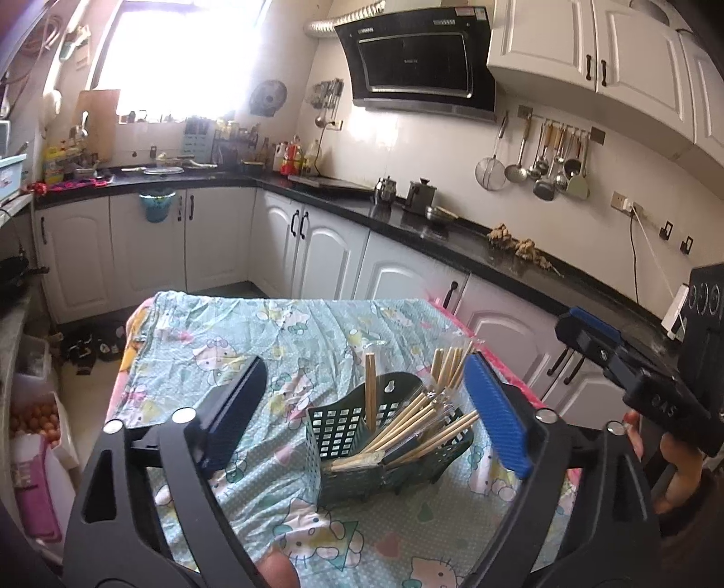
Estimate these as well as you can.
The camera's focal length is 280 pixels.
Looking through the camera, point [331, 243] is about 1.13 m away.
Looking through the camera, point [451, 164] is about 1.26 m away.
Looking through the camera, point [140, 409] is about 0.28 m away.
Looking through the camera, point [328, 92] is about 1.65 m away.
